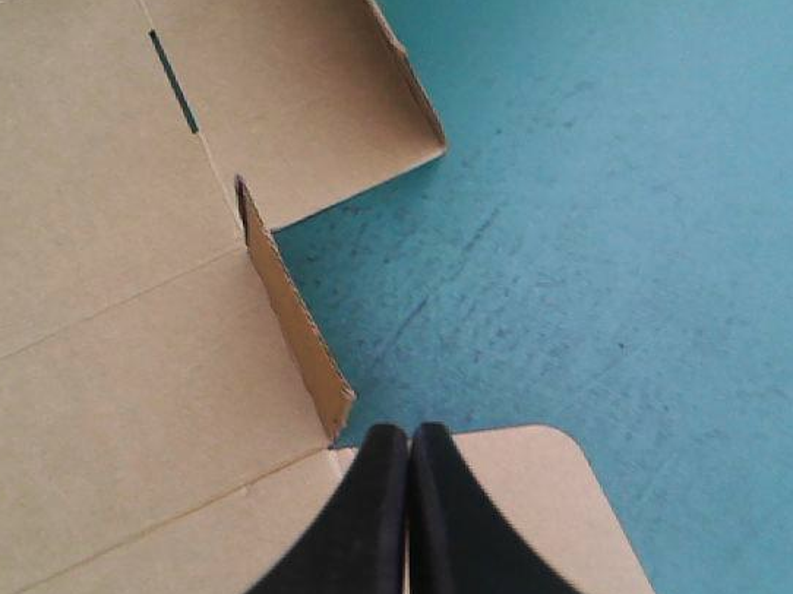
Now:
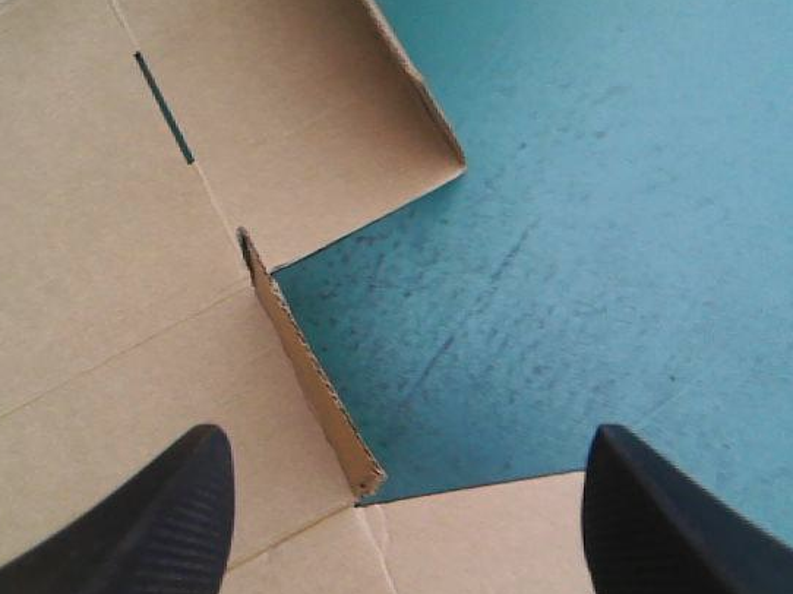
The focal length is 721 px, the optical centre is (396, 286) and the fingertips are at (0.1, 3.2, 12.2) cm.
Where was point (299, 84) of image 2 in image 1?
[298, 66]
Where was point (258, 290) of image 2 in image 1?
[250, 245]
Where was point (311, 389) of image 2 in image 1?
[295, 336]
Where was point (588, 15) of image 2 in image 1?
[564, 17]
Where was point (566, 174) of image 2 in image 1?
[536, 159]
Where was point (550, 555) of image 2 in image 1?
[502, 499]
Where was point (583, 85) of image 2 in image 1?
[555, 80]
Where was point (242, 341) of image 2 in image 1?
[233, 296]
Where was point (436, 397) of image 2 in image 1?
[408, 354]
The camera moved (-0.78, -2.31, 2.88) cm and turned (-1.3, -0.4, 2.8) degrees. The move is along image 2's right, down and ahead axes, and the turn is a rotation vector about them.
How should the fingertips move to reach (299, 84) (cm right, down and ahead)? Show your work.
In image 1: (298, 66)
Lens distortion: small
Corrected for the turn = (298, 66) rotated by (1.3, 0.4, -2.8) degrees = (291, 53)
Shift in y = 53 - 84 = -31 px
Pixels from centre = 53 - 286 = -233 px
Depth = (focal length · move down - pixels from centre · move ahead) / shift = (721 · (-2.31) - (-233) · 2.88) / (-31) = (-1665.51 - (-671.04)) / (-31) = -994.47 / (-31) = 32.1 cm
Right of the camera = (x - centre x) · depth / focal length = (299 - 396) · 32.1 / 721 = -4.3 cm
Down from the camera = (y - centre y) · depth / focal length = (84 - 286) · 32.1 / 721 = -9.0 cm
Offset = (right, down, depth) - fingertips = (-4.3, -9.0, 32.1) - (0.1, 3.2, 12.2) = (-4.4, -12.2, 19.9) cm
Between the fingers? no
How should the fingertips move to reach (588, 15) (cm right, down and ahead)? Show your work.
In image 1: (564, 17)
Lens distortion: small
Corrected for the turn = (564, 17) rotated by (1.3, 0.4, -2.8) degrees = (557, -10)
Shift in x = 557 - 588 = -31 px
Pixels from centre = 557 - 396 = 161 px
Depth = (focal length · move right - pixels from centre · move ahead) / shift = (721 · (-0.78) - 161 · 2.88) / (-31) = (-562.38 - 463.68) / (-31) = -1026.06 / (-31) = 33.1 cm
Right of the camera = (x - centre x) · depth / focal length = (588 - 396) · 33.1 / 721 = 8.8 cm
Down from the camera = (y - centre y) · depth / focal length = (15 - 286) · 33.1 / 721 = -12.4 cm
Offset = (right, down, depth) - fingertips = (8.8, -12.4, 33.1) - (0.1, 3.2, 12.2) = (8.7, -15.6, 20.9) cm
Between the fingers? no
